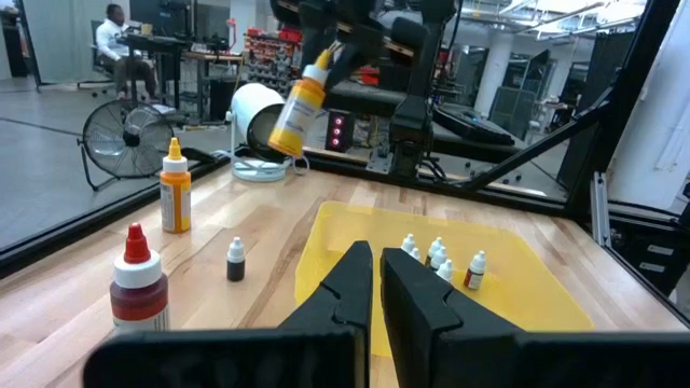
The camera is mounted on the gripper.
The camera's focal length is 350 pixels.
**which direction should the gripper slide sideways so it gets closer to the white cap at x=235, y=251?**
Left.

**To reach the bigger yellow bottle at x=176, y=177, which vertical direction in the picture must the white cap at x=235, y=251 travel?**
Up.

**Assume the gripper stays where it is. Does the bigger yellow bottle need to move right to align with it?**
Yes.

